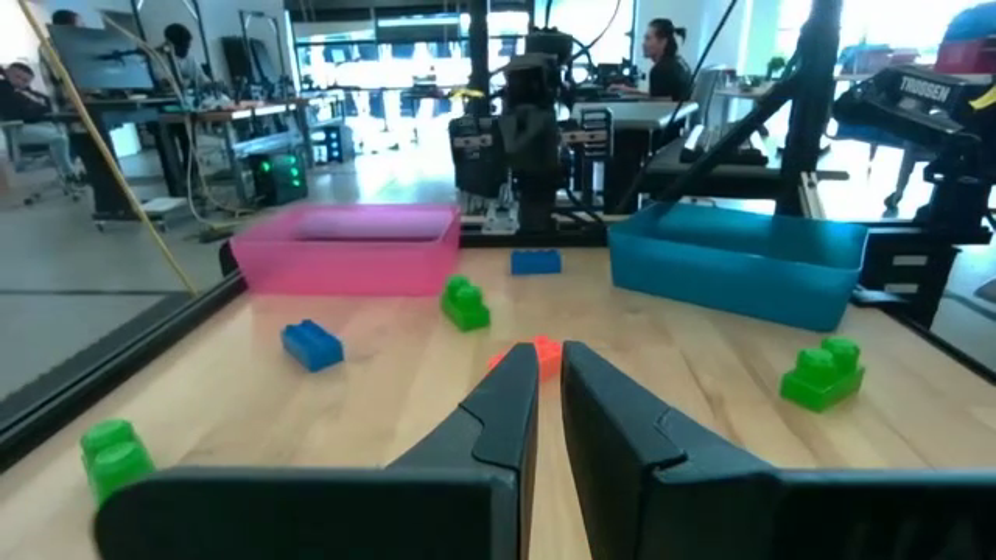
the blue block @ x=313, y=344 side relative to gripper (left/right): left
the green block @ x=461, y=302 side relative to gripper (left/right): left
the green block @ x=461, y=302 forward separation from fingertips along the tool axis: 37 centimeters
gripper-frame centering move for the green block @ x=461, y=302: left by 5 centimeters and down by 13 centimeters
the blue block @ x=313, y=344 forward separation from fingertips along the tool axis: 31 centimeters
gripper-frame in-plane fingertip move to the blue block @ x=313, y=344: left by 18 centimeters and down by 15 centimeters
